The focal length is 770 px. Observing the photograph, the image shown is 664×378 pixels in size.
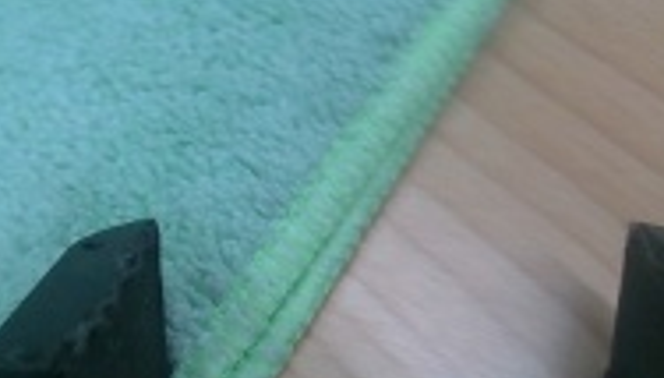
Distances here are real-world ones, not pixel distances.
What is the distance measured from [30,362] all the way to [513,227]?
0.076 m

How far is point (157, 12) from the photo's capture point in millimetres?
120

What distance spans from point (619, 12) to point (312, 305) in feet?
0.247

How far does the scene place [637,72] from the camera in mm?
129

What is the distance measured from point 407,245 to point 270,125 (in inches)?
1.10

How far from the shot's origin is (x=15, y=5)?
12.1 cm

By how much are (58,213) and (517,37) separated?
0.264ft

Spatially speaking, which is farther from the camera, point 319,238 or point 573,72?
point 573,72

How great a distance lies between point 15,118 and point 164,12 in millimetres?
28

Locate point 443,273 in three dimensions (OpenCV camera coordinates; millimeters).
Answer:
(16, 13, 114)

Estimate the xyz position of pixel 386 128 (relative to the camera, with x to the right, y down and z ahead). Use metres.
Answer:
(0.008, -0.009, 0.113)

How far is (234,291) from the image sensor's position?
0.097 metres

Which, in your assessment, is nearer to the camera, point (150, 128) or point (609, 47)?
point (150, 128)

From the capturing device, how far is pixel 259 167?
10.3cm

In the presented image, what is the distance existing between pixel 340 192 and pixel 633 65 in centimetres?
5.9

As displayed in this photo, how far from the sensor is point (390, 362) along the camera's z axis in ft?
0.353

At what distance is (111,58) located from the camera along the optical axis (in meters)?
0.115

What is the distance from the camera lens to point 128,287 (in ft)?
0.257

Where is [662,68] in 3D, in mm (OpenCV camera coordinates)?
(55, -20, 130)

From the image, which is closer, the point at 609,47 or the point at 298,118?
the point at 298,118

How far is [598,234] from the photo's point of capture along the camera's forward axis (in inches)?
4.57
